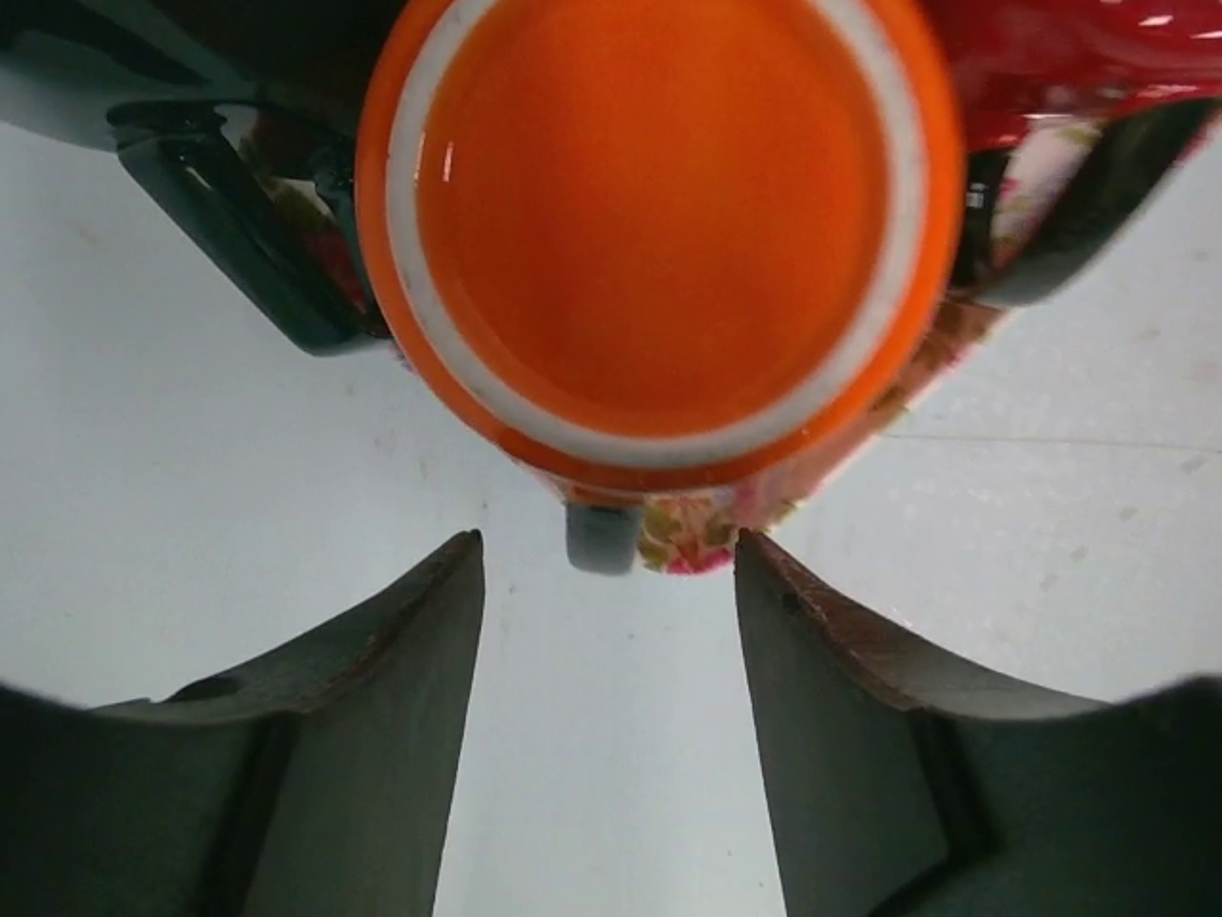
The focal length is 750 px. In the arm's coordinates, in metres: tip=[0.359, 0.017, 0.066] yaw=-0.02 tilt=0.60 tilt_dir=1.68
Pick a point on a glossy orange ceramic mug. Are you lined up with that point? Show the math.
Glossy orange ceramic mug: pixel (659, 228)
Going straight down, the gripper lands at: (629, 474)
Error right in the picture ≈ 0.012 m
Error up in the picture ≈ 0.060 m
Picture right, in the arm's axes = (cos(yaw), sin(yaw)) = (cos(-0.02), sin(-0.02)) = (1.000, -0.020)
Picture up, in the arm's axes = (-sin(yaw), cos(yaw)) = (0.020, 1.000)
Move = error right × picture right + error up × picture up = 0.012 × (1.000, -0.020) + 0.060 × (0.020, 1.000) = (0.013, 0.060) m
Goal = tip + move = (0.359, 0.017) + (0.013, 0.060) = (0.372, 0.077) m
Distance to move = √(0.013² + 0.060²) = 0.061 m
Lined up (within 0.02 m)? 0.061 ≥ 0.02, so no
